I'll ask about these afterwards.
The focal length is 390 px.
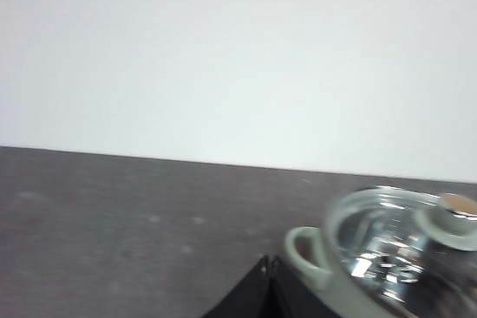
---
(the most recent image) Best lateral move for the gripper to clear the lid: left.
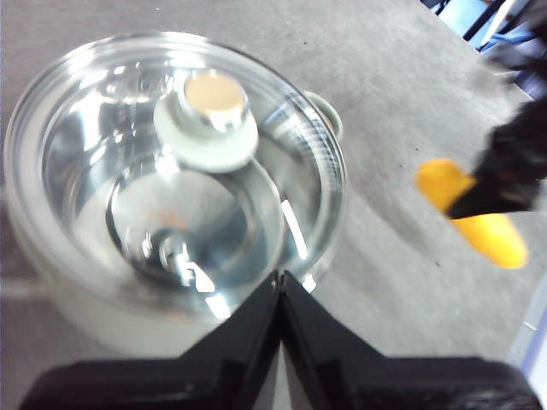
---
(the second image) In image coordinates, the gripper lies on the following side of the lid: right.
